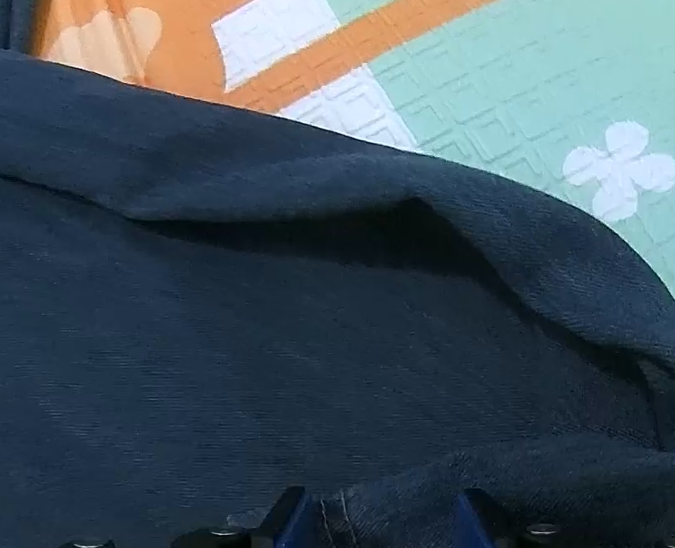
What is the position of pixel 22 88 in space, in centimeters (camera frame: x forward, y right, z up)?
(21.4, -12.5, 7.6)

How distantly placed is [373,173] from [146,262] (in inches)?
3.02

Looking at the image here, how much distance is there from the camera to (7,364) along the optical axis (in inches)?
7.15

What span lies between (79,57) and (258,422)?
0.682ft

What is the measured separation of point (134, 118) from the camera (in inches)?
7.96

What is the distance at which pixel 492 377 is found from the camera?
0.16m

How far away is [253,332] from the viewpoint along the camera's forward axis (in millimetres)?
175

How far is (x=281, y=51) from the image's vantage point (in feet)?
0.79

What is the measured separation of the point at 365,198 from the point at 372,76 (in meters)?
0.09

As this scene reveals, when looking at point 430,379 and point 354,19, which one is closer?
point 430,379

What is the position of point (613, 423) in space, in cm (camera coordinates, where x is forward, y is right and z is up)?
(15.1, 7.5, -3.9)

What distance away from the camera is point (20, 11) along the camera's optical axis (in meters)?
0.27

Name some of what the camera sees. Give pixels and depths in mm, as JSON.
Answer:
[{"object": "patterned play mat", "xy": [476, 78], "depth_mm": 215}]

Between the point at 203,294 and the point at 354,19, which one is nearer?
the point at 203,294

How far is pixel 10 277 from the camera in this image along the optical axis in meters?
0.20

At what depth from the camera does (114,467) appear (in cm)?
16.9

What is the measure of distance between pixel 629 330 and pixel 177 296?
12.9 centimetres
